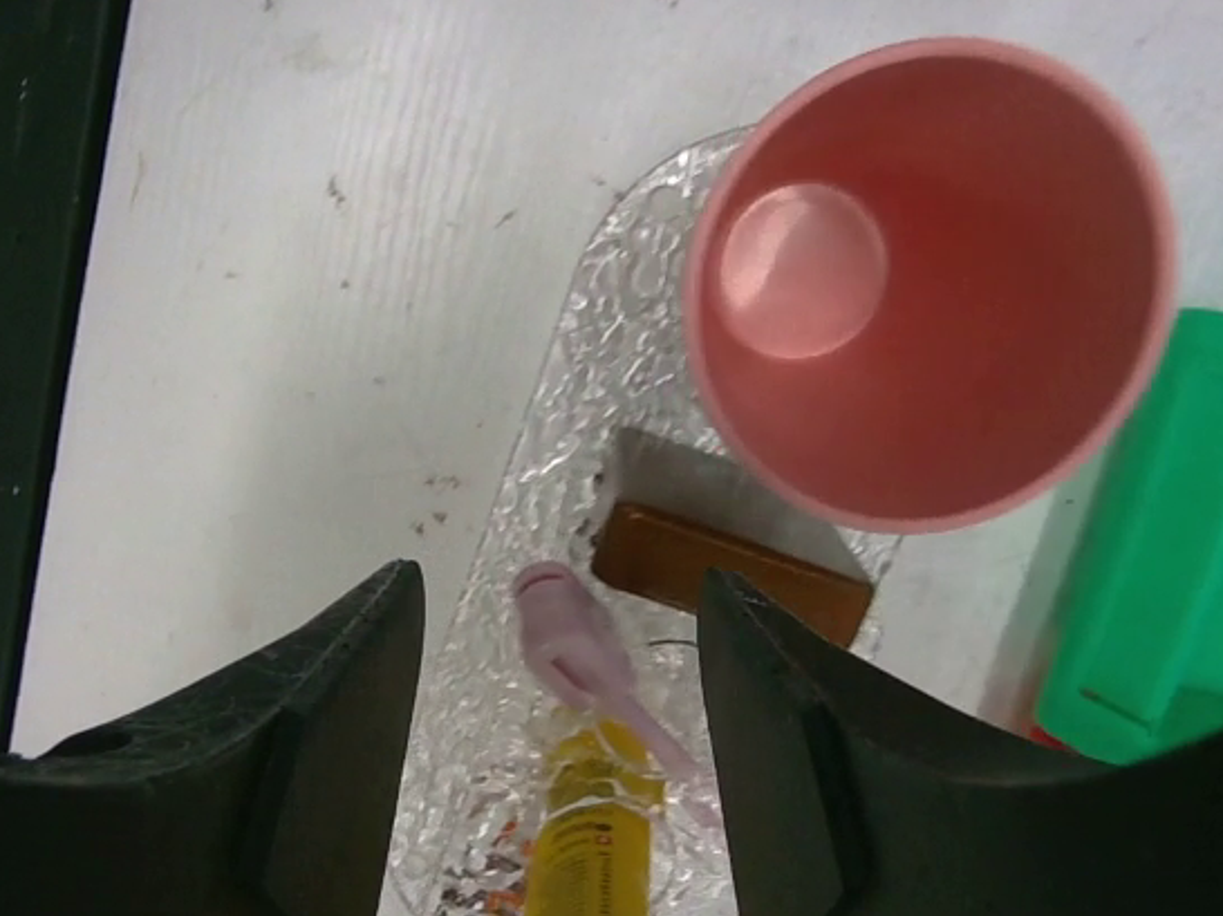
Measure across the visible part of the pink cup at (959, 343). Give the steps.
Physical size ≈ 7.8 cm
Endpoints: (824, 73), (1034, 491)
Size in the image = √((1034 - 824)² + (491 - 73)²) = 468 px
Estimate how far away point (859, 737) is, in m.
0.075
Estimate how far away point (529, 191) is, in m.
0.244
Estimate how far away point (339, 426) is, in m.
0.265
